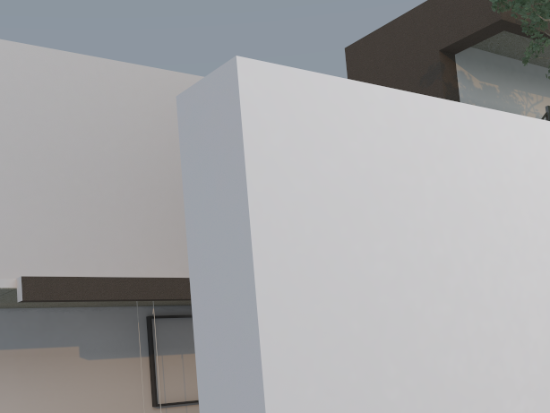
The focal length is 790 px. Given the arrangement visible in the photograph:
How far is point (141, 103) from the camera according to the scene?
39.1 ft

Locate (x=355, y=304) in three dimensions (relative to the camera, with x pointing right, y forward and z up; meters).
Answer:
(0.34, 3.33, -0.41)

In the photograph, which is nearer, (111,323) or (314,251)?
(314,251)

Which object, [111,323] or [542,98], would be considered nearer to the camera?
[111,323]

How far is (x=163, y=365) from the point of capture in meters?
11.1

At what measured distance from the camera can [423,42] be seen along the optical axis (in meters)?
10.9

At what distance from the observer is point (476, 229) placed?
12.8 feet

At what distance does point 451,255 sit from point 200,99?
4.54 ft

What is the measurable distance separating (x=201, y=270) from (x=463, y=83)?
322 inches

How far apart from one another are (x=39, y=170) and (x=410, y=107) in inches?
311

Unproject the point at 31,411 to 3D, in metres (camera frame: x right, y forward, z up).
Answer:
(-3.12, 9.87, -2.62)

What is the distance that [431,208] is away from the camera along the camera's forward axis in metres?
3.75

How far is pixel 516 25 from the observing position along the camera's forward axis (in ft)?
33.1

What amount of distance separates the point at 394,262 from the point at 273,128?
0.82 meters

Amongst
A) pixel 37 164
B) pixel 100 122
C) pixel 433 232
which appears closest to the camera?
pixel 433 232

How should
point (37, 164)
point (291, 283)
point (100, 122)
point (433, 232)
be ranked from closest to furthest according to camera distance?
point (291, 283) → point (433, 232) → point (37, 164) → point (100, 122)

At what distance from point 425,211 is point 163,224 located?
8299 millimetres

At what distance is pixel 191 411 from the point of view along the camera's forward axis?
11.2m

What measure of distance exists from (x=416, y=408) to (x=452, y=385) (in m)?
0.27

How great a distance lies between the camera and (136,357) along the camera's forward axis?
35.8 feet

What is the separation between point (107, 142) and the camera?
11436 millimetres

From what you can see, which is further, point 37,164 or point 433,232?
point 37,164

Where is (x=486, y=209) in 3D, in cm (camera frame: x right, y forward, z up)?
(106, 400, -2)
